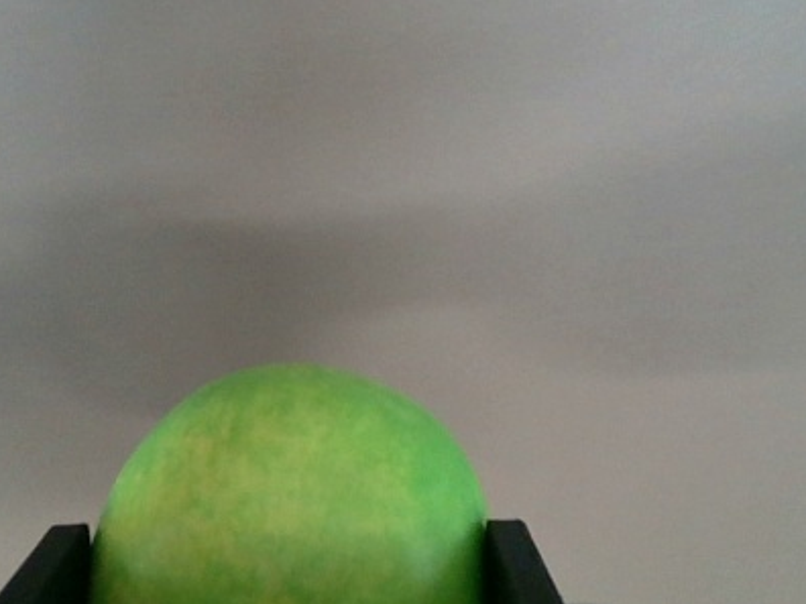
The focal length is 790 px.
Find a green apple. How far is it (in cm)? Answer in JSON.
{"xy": [292, 529], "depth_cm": 13.4}
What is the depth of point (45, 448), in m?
0.332
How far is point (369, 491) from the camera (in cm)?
13.9
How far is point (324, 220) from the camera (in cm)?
26.8
